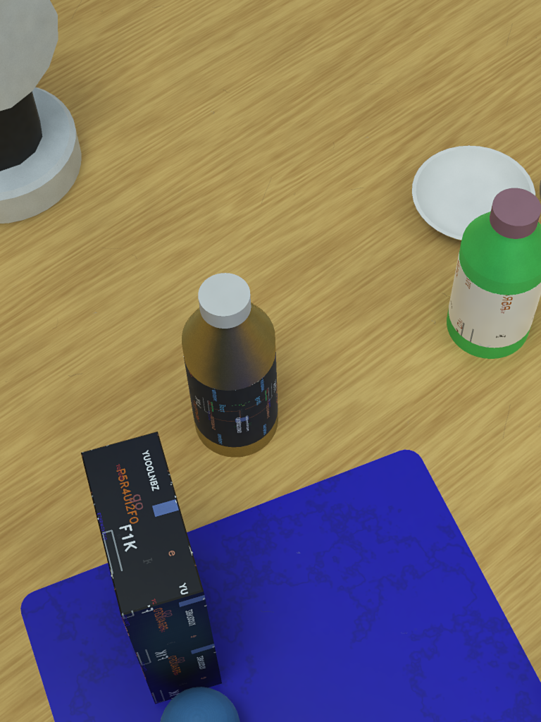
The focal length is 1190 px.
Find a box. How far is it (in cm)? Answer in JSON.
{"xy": [152, 565], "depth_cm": 58.7}
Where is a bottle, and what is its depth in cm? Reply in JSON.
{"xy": [231, 368], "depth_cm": 70.2}
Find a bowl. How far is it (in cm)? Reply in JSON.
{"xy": [463, 186], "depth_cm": 90.7}
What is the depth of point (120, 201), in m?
0.91
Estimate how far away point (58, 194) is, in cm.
90.2
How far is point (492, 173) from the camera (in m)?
0.91
